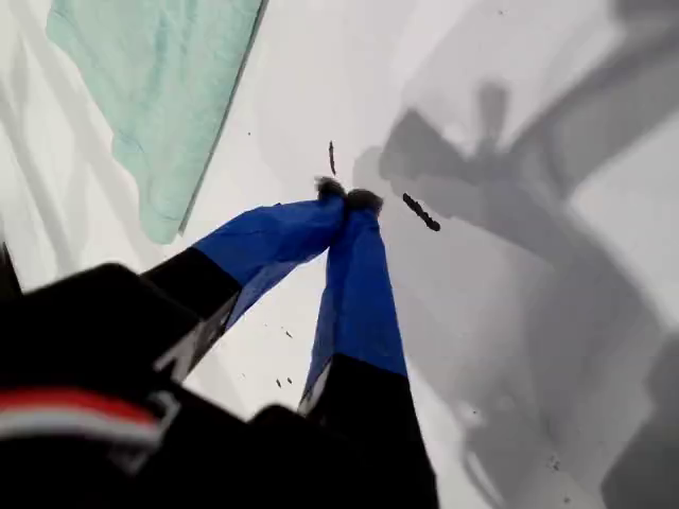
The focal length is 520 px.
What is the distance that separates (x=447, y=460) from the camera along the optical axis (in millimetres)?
192

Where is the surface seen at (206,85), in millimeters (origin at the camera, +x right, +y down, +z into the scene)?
(-52, -68, 211)

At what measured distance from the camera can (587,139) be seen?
0.401 feet

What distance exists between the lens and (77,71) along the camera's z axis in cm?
32.4

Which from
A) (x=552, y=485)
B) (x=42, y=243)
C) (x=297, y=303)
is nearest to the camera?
(x=552, y=485)

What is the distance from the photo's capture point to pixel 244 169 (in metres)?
0.222

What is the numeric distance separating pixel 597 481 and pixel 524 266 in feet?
0.217

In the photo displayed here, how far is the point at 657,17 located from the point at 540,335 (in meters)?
0.083

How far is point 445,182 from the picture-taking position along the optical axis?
0.502 ft

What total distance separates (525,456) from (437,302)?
5.5cm

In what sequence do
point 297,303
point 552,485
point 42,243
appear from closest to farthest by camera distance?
point 552,485 < point 297,303 < point 42,243

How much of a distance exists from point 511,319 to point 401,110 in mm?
70

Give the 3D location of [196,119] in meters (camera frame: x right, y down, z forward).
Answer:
(-0.060, -0.058, 0.225)

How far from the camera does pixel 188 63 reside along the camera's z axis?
214mm

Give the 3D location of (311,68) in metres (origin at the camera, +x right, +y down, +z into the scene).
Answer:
(-0.008, -0.063, 0.176)

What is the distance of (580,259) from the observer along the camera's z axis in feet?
0.435

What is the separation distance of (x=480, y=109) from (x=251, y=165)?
10.8 cm

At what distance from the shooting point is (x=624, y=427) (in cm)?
14.0

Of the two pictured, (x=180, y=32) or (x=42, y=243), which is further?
(x=42, y=243)

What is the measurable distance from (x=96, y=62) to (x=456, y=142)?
0.744 feet

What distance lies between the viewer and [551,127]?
12.7 cm

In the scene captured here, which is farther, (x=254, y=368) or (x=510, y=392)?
(x=254, y=368)
